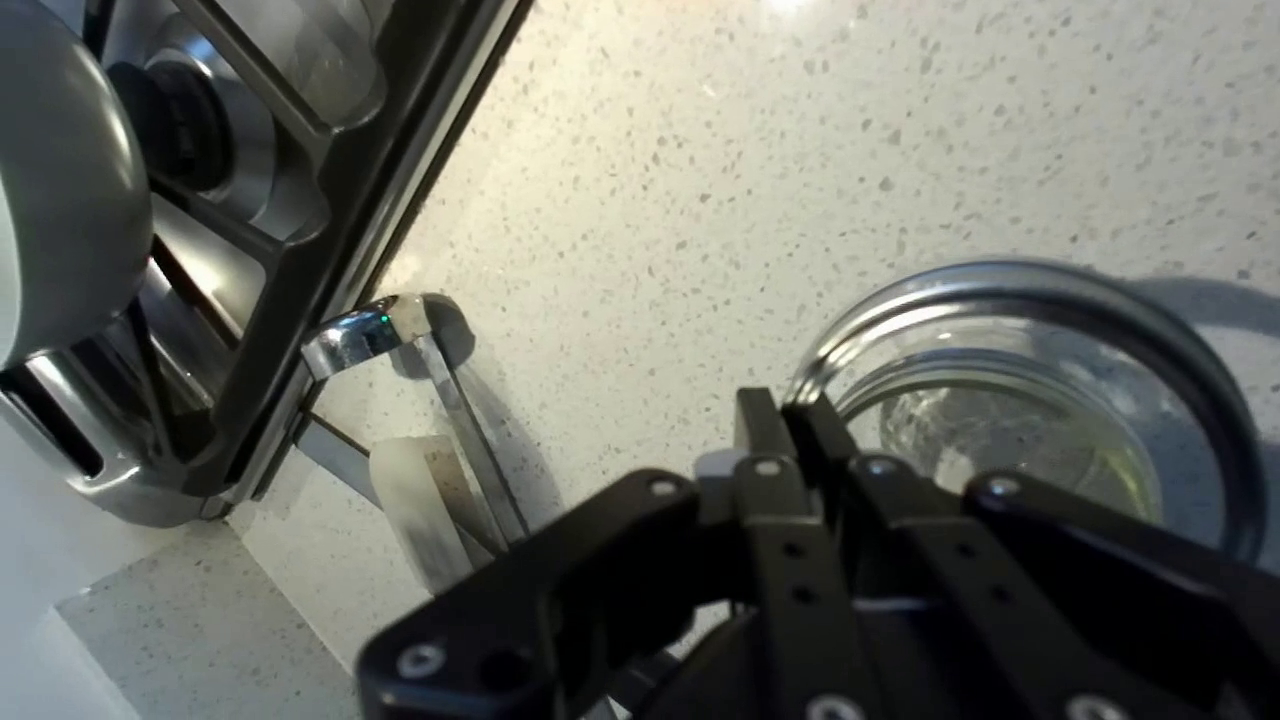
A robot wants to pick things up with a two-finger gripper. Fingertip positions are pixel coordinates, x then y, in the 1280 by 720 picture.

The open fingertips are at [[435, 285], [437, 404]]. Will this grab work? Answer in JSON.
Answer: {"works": false, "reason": "slips"}

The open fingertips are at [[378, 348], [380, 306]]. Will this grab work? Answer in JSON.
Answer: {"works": false, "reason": "too_narrow"}

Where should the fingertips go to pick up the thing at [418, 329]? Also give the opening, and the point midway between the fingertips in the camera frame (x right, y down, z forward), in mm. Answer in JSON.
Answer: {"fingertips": [[363, 282], [407, 371]], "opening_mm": 43, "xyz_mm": [-114, -16, 324]}

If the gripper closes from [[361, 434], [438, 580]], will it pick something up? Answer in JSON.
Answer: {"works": false, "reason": "slips"}

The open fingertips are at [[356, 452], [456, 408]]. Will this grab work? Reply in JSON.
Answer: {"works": false, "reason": "slips"}

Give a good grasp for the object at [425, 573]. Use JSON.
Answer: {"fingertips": [[394, 419], [474, 571]]}

